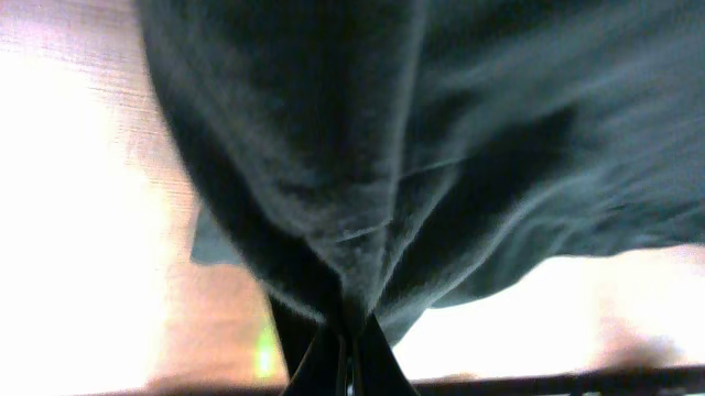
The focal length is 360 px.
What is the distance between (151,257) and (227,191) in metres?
0.064

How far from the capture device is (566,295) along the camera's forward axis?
0.272 m

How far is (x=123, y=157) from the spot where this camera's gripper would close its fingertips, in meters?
0.112

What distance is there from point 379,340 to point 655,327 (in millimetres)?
407

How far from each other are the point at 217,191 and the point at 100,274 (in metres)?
0.091

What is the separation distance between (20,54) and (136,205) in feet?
0.222

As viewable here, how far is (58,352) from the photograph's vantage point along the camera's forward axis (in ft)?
0.776

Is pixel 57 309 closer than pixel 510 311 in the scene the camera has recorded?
Yes

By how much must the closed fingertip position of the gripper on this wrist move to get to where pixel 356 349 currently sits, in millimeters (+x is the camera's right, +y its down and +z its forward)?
(1, -4, -25)

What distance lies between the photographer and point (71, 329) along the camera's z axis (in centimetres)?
21.9

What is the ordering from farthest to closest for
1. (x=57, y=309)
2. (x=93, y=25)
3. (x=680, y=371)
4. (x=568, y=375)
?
(x=680, y=371)
(x=568, y=375)
(x=57, y=309)
(x=93, y=25)

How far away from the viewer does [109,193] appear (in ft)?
0.496

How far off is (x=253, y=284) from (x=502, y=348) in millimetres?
247

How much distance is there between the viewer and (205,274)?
7.80 inches

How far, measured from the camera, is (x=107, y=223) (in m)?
0.163

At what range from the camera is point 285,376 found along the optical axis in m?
0.312

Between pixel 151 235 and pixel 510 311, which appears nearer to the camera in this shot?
pixel 151 235

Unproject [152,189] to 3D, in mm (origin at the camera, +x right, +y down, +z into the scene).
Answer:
(-87, -4, 152)

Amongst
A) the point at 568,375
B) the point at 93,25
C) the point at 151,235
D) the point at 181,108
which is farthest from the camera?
the point at 568,375

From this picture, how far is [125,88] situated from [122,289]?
129mm

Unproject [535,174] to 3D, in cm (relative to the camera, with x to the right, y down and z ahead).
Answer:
(9.5, -1.3, 18.6)

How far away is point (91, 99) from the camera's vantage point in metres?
0.122

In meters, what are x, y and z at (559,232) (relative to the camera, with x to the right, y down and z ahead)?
(0.126, 0.021, 0.220)

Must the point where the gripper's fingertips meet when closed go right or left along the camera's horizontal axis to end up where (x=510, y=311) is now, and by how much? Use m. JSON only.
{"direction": "right", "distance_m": 0.123}

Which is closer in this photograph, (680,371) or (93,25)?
(93,25)

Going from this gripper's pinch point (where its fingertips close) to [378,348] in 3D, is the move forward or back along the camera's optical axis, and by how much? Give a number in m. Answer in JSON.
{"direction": "back", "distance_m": 0.026}

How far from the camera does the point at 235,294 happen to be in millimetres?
215
